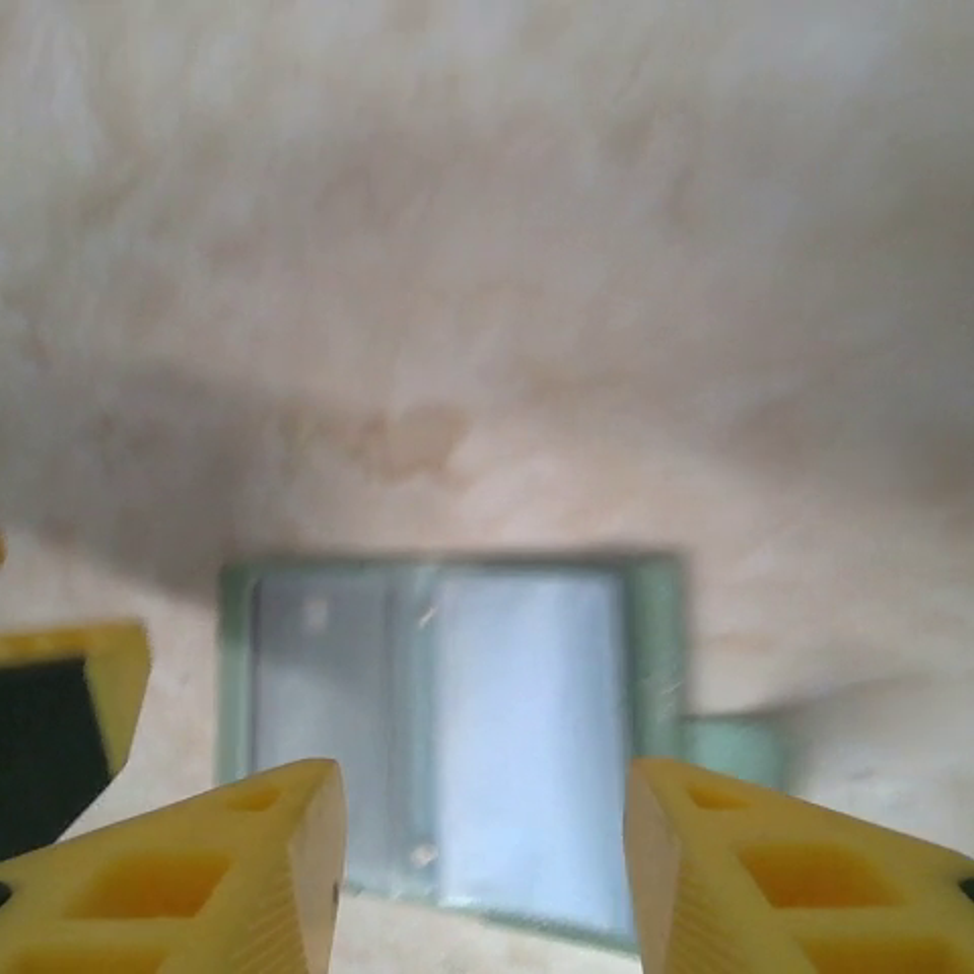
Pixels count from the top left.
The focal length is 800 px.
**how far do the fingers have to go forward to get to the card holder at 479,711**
The remaining forward travel before the fingers are even with the card holder at 479,711 is 11.8 cm.

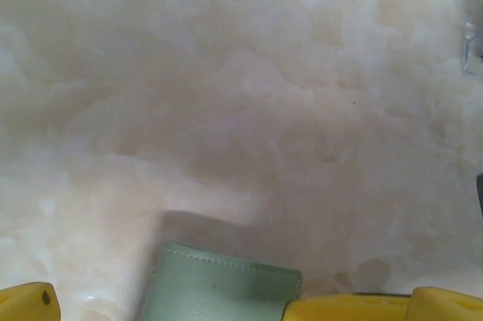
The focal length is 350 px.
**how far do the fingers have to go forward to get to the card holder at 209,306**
The remaining forward travel before the fingers are even with the card holder at 209,306 is 4.4 cm.

